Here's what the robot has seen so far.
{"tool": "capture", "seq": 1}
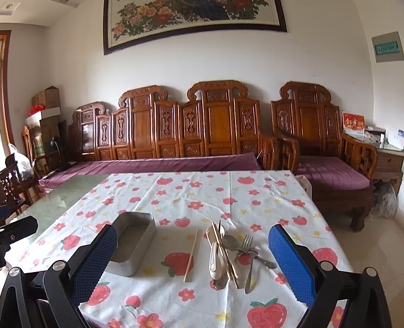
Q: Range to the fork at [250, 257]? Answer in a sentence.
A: The camera is separated from the fork at [250, 257] by 41.1 cm.
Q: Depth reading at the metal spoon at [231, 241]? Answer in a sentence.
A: Seen from the camera, the metal spoon at [231, 241] lies at a depth of 46.0 cm.
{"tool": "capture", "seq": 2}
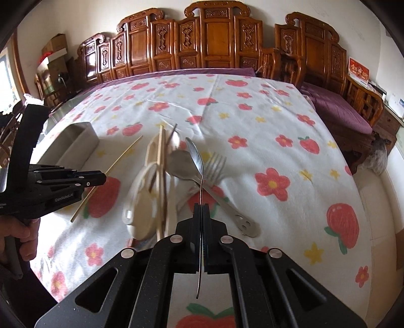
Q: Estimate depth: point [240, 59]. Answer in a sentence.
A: In this image, the depth of point [240, 59] is roughly 95.3 cm.
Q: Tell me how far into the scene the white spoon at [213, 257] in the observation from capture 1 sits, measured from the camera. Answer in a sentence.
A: The range from the camera to the white spoon at [213, 257] in the observation from capture 1 is 38.7 cm.
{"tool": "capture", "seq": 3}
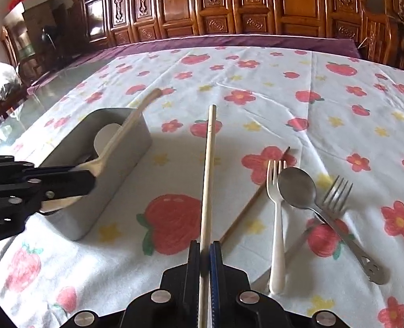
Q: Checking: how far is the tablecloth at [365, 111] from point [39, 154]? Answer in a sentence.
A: The segment joining the tablecloth at [365, 111] and point [39, 154] has a length of 64.8 cm.
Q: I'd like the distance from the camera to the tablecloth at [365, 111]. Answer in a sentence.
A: The picture puts the tablecloth at [365, 111] at a depth of 35.7 cm.
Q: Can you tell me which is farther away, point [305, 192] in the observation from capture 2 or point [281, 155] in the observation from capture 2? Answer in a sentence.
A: Between point [305, 192] in the observation from capture 2 and point [281, 155] in the observation from capture 2, the object deeper in the scene is point [281, 155] in the observation from capture 2.
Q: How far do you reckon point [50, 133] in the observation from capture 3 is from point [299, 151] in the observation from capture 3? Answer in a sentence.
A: Point [50, 133] in the observation from capture 3 and point [299, 151] in the observation from capture 3 are 53.3 cm apart.
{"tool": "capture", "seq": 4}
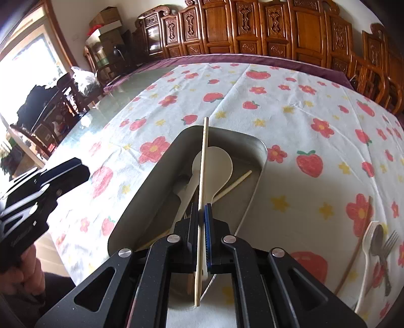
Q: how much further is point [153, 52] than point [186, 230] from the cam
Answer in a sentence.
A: How much farther point [153, 52] is than point [186, 230] from the camera: 115.8 cm.
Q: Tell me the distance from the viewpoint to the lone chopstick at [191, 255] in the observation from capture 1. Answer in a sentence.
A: The camera sees the lone chopstick at [191, 255] in the observation from capture 1 at a depth of 43.2 cm.
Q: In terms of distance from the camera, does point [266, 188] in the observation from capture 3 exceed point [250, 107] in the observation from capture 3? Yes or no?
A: No
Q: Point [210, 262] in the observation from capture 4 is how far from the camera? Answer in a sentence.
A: In camera coordinates, point [210, 262] in the observation from capture 4 has a depth of 6.5 cm.
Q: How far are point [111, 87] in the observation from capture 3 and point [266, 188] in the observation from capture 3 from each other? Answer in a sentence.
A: The 3D distance between point [111, 87] in the observation from capture 3 and point [266, 188] in the observation from capture 3 comes to 51.6 cm.
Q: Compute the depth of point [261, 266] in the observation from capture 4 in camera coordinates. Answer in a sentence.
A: Along the camera's viewing axis, point [261, 266] in the observation from capture 4 is 6.3 cm out.
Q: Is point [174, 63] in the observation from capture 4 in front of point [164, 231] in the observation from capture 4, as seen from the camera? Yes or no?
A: No
